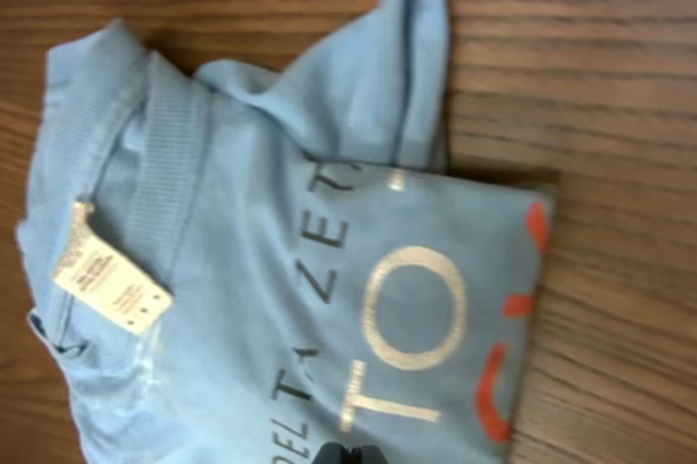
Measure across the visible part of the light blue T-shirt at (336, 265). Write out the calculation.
Real size ≈ 19.1 cm
Opposite edges: (27, 212), (530, 299)
Apparent size = sqrt((530 - 27)^2 + (299 - 212)^2) = 510 px
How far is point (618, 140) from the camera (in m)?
0.16
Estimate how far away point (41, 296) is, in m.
0.21
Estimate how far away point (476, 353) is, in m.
0.17
